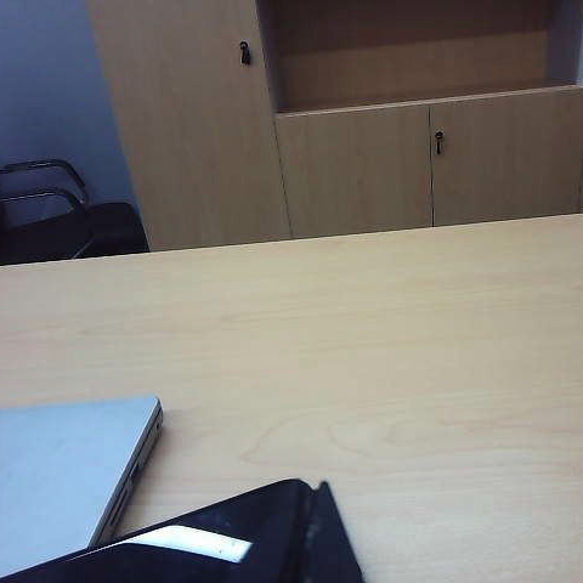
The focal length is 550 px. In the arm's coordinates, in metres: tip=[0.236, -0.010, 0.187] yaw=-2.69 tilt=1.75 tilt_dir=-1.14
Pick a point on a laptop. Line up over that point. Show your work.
Laptop: pixel (56, 468)
Spot straight below the gripper: below the picture
Error right in the picture ≈ -0.191 m
Error up in the picture ≈ 0.194 m
Picture right, in the arm's axes = (cos(yaw), sin(yaw)) = (cos(-2.69), sin(-2.69)) = (-0.900, -0.436)
Picture up, in the arm's axes = (-sin(yaw), cos(yaw)) = (0.436, -0.900)
Move = error right × picture right + error up × picture up = -0.191 × (-0.900, -0.436) + 0.194 × (0.436, -0.900) = (0.256, -0.091) m
Goal = tip + move = (0.236, -0.010) + (0.256, -0.091) = (0.492, -0.101) m
Length of the move = √(0.256² + (-0.091)²) = 0.272 m
Lined up before the move (within 0.02 m)? 0.272 ≥ 0.02, so no
